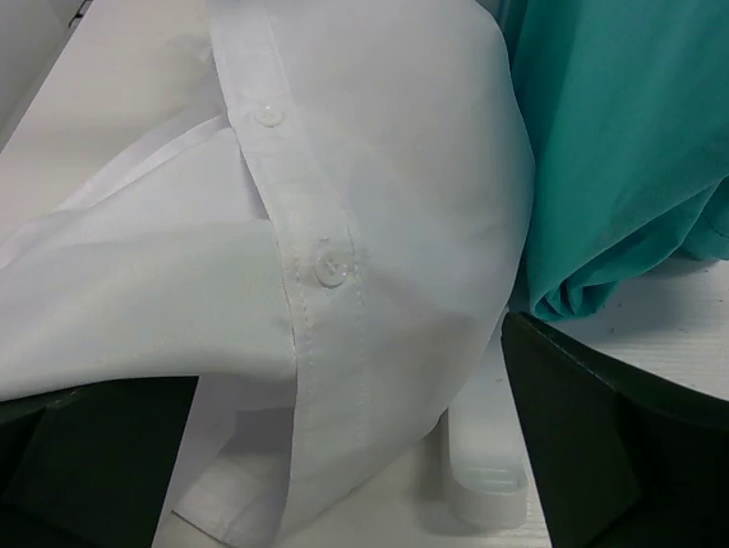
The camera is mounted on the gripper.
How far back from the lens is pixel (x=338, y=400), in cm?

approximately 13.6 cm

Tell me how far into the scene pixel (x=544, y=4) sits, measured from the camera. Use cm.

approximately 18.1 cm

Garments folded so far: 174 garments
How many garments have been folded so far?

So far, 174 garments have been folded.

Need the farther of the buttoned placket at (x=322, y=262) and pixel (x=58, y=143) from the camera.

pixel (x=58, y=143)

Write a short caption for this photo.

A white garment with buttons lies beside a teal cloth on a pale surface, with dark gripper fingers in front.

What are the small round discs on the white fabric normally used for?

They are normally used to fasten a garment closed.

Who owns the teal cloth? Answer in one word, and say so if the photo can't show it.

Unknown

